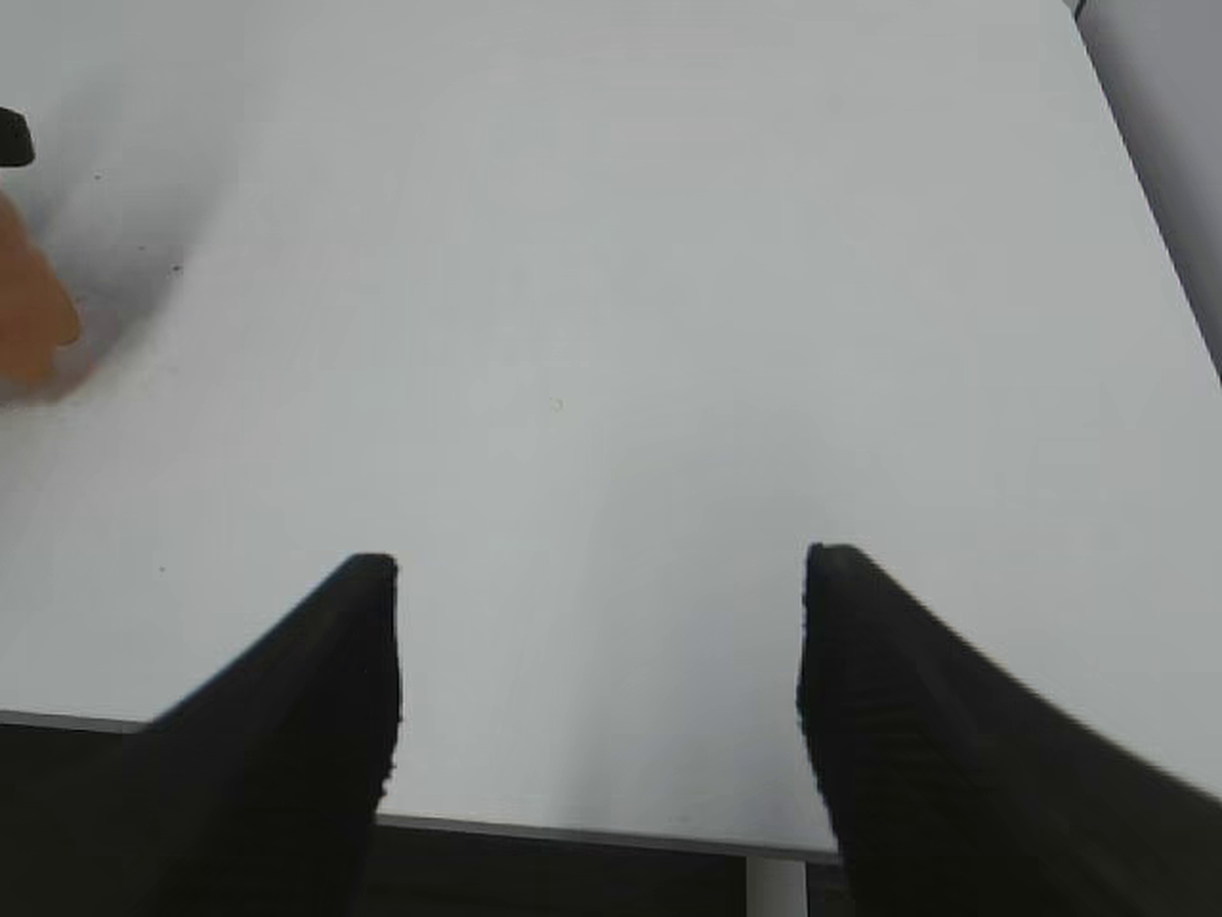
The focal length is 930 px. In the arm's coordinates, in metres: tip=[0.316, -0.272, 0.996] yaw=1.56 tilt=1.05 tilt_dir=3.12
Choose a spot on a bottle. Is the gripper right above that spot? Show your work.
Bottle: at (31, 308)
Where the gripper would land: (583, 913)
Offset right in the image ≈ -0.228 m
Offset up in the image ≈ 0.220 m
Image right, in the arm's axes = (cos(yaw), sin(yaw)) = (cos(1.56), sin(1.56)) = (0.011, 1.000)
Image up, in the arm's axes = (-sin(yaw), cos(yaw)) = (-1.000, 0.011)
Move = offset right × image right + offset up × image up = -0.228 × (0.011, 1.000) + 0.220 × (-1.000, 0.011) = (-0.223, -0.226) m
Target = tip + move = (0.316, -0.272) + (-0.223, -0.226) = (0.093, -0.498) m
Length of the move = √((-0.223)² + (-0.226)²) = 0.317 m
Lined up (within 0.02 m)? 0.317 ≥ 0.02, so no
